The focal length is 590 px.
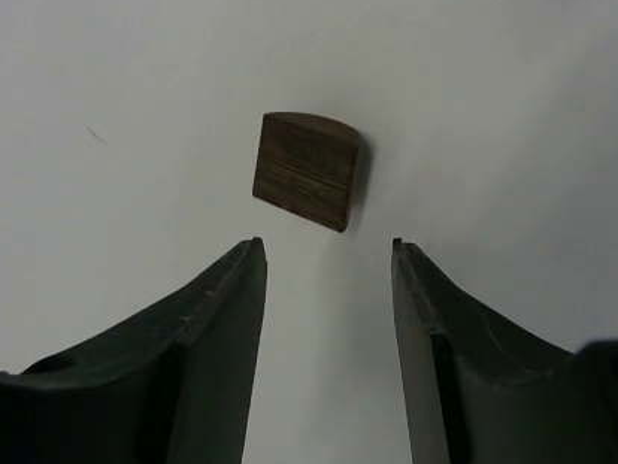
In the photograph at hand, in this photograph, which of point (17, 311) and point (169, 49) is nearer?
point (169, 49)

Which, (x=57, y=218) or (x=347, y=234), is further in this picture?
(x=57, y=218)

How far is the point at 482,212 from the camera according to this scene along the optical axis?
0.560ft

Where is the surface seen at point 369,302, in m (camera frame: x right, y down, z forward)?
(0.021, 0.024, 0.205)

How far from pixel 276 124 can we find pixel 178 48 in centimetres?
6.3

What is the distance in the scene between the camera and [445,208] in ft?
0.581

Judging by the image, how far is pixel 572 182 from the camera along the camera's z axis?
0.153m

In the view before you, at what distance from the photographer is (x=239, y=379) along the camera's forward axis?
121 millimetres

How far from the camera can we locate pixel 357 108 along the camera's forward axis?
0.602 ft

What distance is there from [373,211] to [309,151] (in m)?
0.030

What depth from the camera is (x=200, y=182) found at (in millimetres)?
234

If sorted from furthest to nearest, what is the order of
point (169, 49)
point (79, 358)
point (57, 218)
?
point (57, 218)
point (169, 49)
point (79, 358)

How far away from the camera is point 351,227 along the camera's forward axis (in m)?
0.200

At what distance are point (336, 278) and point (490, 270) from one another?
0.187 feet

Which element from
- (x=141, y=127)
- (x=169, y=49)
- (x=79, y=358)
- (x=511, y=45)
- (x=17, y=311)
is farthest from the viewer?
(x=17, y=311)

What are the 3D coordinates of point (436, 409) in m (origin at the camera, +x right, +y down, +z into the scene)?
(0.015, 0.021, 0.071)

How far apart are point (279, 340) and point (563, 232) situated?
0.121 meters

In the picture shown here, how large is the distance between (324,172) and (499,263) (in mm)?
59

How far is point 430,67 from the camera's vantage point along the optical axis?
166mm

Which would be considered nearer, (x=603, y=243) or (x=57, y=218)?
(x=603, y=243)

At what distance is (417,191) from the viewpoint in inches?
7.12

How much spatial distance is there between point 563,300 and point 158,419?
0.130m

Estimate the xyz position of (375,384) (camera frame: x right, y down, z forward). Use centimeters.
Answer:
(2.4, 5.5, 21.5)
